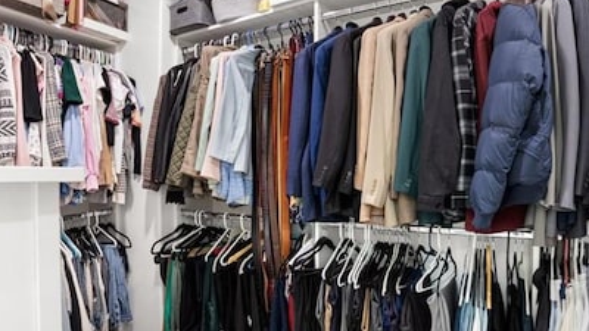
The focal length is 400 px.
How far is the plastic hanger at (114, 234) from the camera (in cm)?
248.4
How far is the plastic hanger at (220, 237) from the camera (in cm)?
227.0
